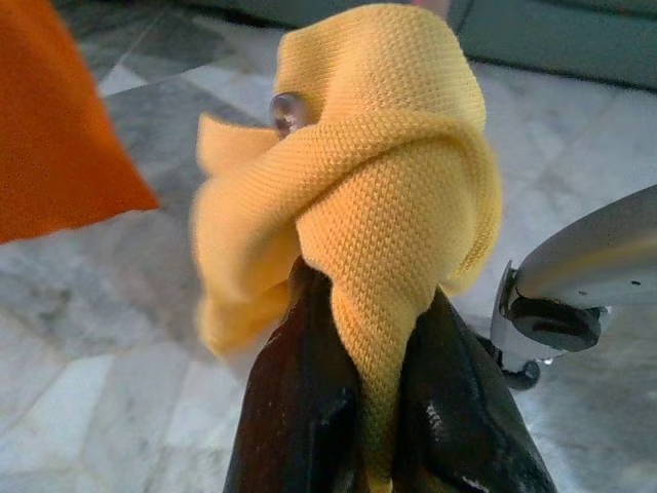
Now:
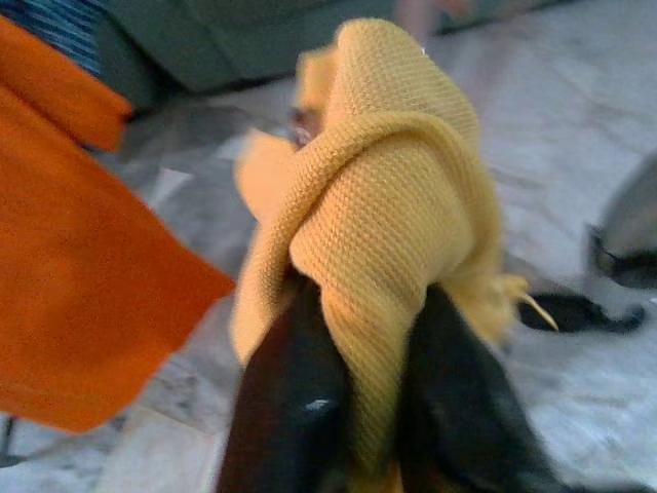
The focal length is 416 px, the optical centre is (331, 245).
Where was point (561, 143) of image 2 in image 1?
[512, 196]
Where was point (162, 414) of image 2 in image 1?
[17, 320]
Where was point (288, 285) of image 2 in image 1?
on the gripper
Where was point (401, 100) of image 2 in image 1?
moved
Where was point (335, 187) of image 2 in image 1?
moved
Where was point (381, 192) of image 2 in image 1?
moved
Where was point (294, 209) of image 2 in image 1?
moved
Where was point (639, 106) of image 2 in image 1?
[585, 190]
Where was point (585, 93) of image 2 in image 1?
[547, 161]
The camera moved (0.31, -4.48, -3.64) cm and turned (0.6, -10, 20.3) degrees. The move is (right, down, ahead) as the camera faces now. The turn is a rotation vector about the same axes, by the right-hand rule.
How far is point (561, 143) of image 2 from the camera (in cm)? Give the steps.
Same point in image 1: (512, 196)
Lens distortion: small
With the camera's turn undone = (512, 196) rotated by (-0.6, 10, -20.3) degrees = (573, 117)
Disparity in y = 117 - 143 = -26 px
Pixels from centre = 117 - 245 = -128 px
Depth = (focal length * move down - pixels from centre * move ahead) / disparity = (416 * (-4.48) - (-128) * (-3.64)) / (-26) = (-1863.68 - 465.92) / (-26) = -2329.6 / (-26) = 89.6 cm
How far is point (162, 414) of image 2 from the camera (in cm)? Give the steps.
Same point in image 1: (17, 320)
Lens distortion: small
With the camera's turn undone = (17, 320) rotated by (-0.6, 10, -20.3) degrees = (157, 399)
Disparity in y = 399 - 414 = -15 px
Pixels from centre = 399 - 245 = 154 px
Depth = (focal length * move down - pixels from centre * move ahead) / disparity = (416 * (-4.48) - 154 * (-3.64)) / (-15) = (-1863.68 - (-560.56)) / (-15) = -1303.12 / (-15) = 86.9 cm
